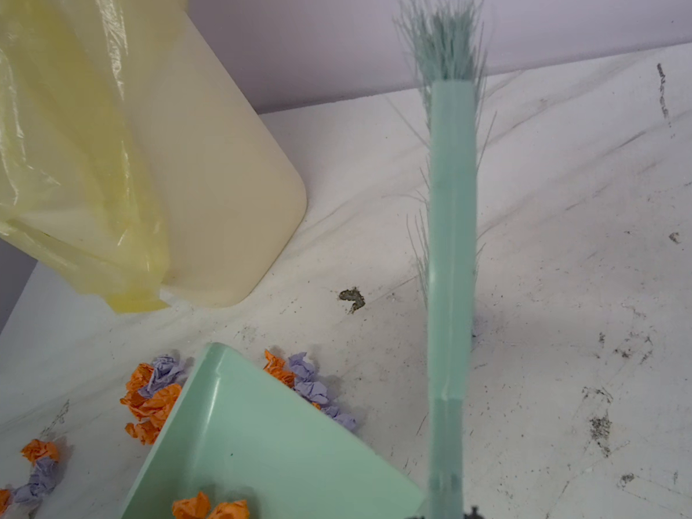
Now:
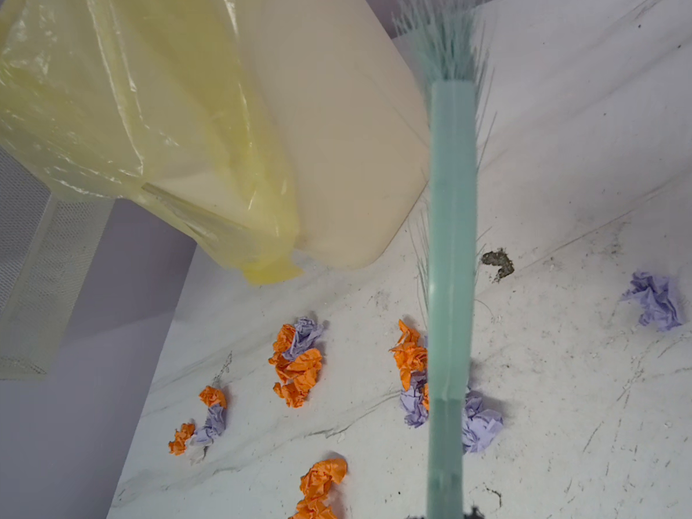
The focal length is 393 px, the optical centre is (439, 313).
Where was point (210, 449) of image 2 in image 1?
[37, 512]
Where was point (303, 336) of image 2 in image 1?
[162, 372]
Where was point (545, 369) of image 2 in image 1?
[389, 378]
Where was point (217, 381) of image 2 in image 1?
[47, 434]
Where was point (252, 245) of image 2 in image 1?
[119, 277]
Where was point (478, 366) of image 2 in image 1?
[336, 381]
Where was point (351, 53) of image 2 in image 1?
[225, 127]
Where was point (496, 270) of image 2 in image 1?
[350, 304]
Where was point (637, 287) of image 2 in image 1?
hidden
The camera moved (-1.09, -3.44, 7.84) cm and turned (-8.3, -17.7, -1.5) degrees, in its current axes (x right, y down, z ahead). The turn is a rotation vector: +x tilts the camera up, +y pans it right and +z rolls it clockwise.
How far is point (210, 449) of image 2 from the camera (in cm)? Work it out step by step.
In image 1: (37, 512)
Lens distortion: small, but non-square pixels can throw off triangulation
Estimated depth ≈ 45.8 cm
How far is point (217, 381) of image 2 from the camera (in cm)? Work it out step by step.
In image 1: (47, 434)
Lens distortion: small, but non-square pixels can throw off triangulation
Estimated depth ≈ 48.7 cm
